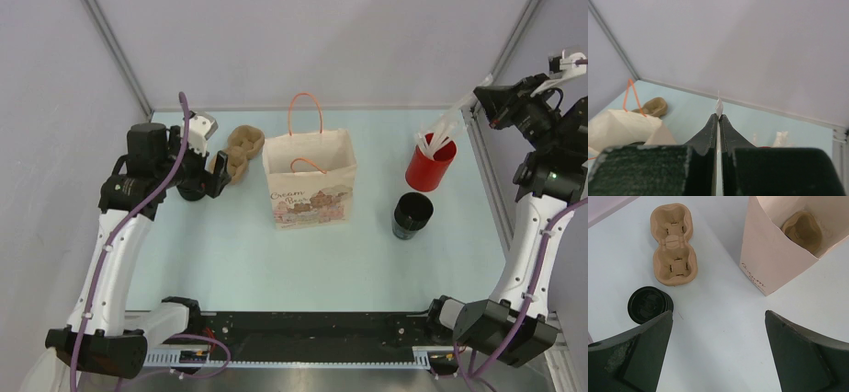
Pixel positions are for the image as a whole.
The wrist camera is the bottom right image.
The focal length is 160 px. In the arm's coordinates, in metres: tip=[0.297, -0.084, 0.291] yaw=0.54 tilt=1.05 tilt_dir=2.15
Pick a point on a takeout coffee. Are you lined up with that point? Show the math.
Takeout coffee: at (649, 305)
Going straight down, the gripper lands at: (726, 319)
Error right in the picture ≈ -0.182 m
Error up in the picture ≈ 0.032 m
Picture right, in the arm's axes = (cos(yaw), sin(yaw)) = (cos(0.54), sin(0.54)) = (0.858, 0.514)
Picture up, in the arm's axes = (-sin(yaw), cos(yaw)) = (-0.514, 0.858)
Move = error right × picture right + error up × picture up = -0.182 × (0.858, 0.514) + 0.032 × (-0.514, 0.858) = (-0.173, -0.066) m
Target = tip + move = (0.297, -0.084) + (-0.173, -0.066) = (0.124, -0.150) m
Distance to move = √((-0.173)² + (-0.066)²) = 0.185 m
Lined up (within 0.02 m)? 0.185 ≥ 0.02, so no
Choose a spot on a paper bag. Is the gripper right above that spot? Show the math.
Paper bag: at (767, 257)
Going straight down, the gripper lands at: (726, 319)
Error right in the picture ≈ 0.072 m
Error up in the picture ≈ 0.093 m
Picture right, in the arm's axes = (cos(yaw), sin(yaw)) = (cos(0.54), sin(0.54)) = (0.858, 0.514)
Picture up, in the arm's axes = (-sin(yaw), cos(yaw)) = (-0.514, 0.858)
Move = error right × picture right + error up × picture up = 0.072 × (0.858, 0.514) + 0.093 × (-0.514, 0.858) = (0.014, 0.117) m
Target = tip + move = (0.297, -0.084) + (0.014, 0.117) = (0.311, 0.033) m
Distance to move = √(0.014² + 0.117²) = 0.118 m
Lined up (within 0.02 m)? 0.118 ≥ 0.02, so no
